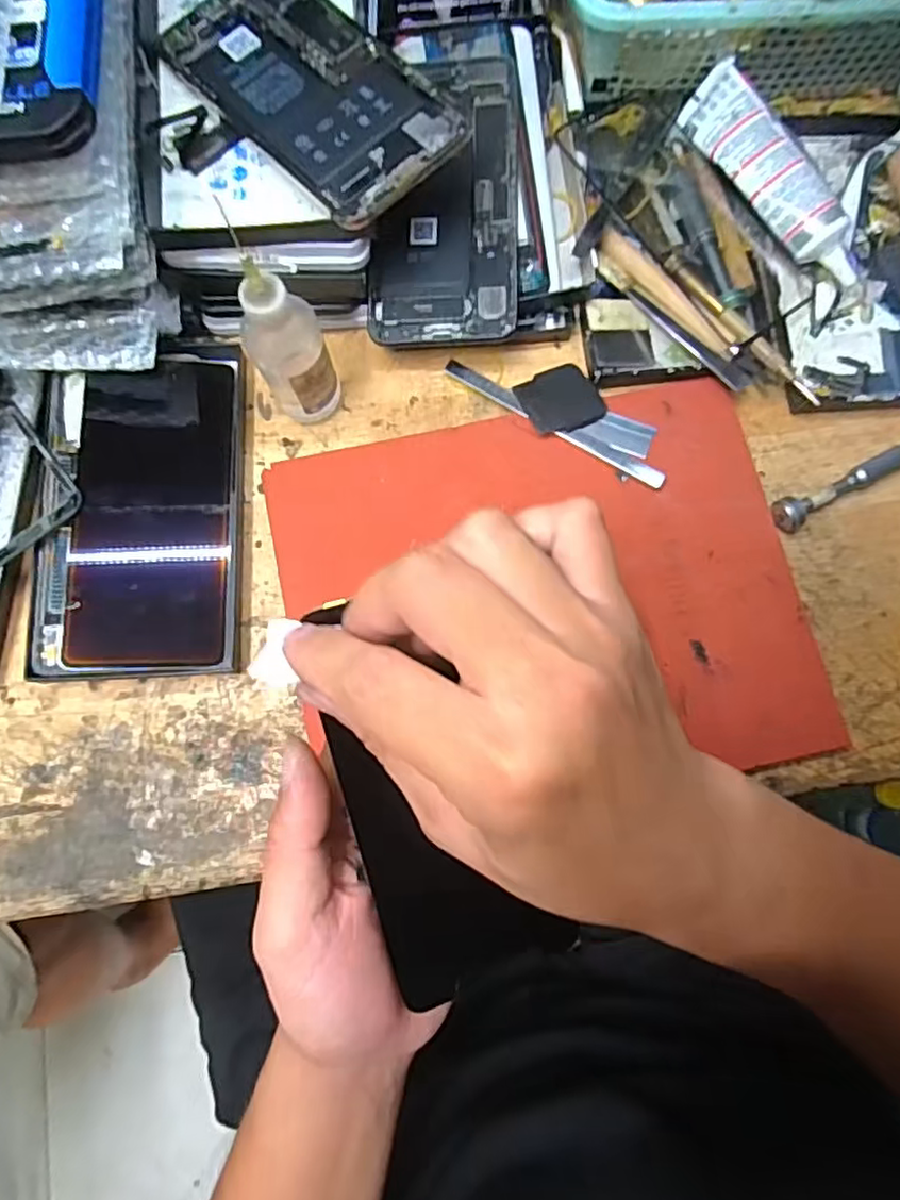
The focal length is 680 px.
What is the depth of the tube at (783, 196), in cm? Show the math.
Edges: (698, 85), (866, 296)
Real size across the line of sight ≈ 14.7 cm
Size in the image = √((866 − 698)² + (296 − 85)²) = 270 px
Depth = focal length × real size ÷ size in the image = 680 × 14.7 ÷ 270 = 37.0 cm
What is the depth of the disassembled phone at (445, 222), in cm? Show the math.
Edges: (443, 63), (441, 347)
Real size across the line of sight ≈ 15.0 cm
Size in the image = √((443 − 441)² + (347 − 63)²) = 284 px
Depth = focal length × real size ÷ size in the image = 680 × 15.0 ÷ 284 = 35.9 cm
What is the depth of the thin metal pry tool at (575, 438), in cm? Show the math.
Edges: (447, 362), (665, 483)
Real size across the line of sight ≈ 13.2 cm
Size in the image = √((665 − 447)² + (483 − 362)²) = 249 px
Depth = focal length × real size ÷ size in the image = 680 × 13.2 ÷ 249 = 36.0 cm
